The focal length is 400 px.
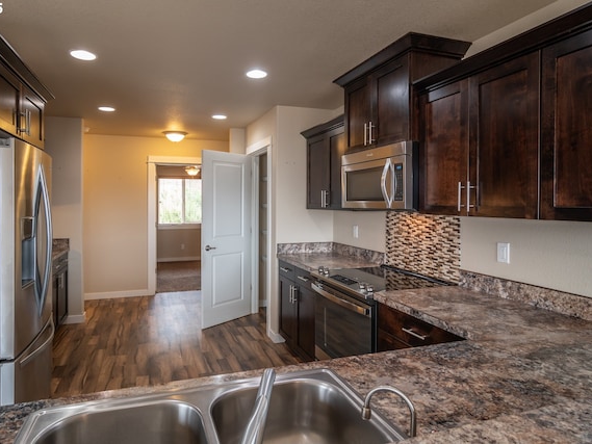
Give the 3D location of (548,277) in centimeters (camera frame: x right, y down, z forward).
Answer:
(127, 28, 206)

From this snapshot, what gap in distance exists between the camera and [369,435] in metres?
1.01

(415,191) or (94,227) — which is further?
(94,227)

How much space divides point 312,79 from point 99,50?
5.17 ft

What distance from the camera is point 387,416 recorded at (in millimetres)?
1007

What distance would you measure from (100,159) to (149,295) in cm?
218

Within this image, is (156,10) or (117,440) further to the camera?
(156,10)

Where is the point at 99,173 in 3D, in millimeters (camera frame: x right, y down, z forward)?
(-2929, -728, 5936)

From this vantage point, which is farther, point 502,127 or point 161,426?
point 502,127

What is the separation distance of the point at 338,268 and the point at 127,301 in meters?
3.93

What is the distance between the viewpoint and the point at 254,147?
16.1ft

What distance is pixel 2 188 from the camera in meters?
2.04

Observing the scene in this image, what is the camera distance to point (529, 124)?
1.77 metres

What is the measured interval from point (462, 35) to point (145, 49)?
201cm

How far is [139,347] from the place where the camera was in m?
3.99

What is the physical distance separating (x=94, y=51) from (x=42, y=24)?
412 millimetres

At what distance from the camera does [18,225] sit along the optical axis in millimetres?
2122

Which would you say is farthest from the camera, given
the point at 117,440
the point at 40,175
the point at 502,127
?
the point at 40,175

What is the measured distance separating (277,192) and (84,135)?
11.4 feet

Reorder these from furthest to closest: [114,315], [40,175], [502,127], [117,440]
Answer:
[114,315] → [40,175] → [502,127] → [117,440]

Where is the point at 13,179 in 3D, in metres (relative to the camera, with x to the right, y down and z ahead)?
(-1.48, -0.22, 2.08)

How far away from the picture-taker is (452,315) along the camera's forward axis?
1.91 metres

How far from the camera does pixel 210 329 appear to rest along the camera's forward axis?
4.60m
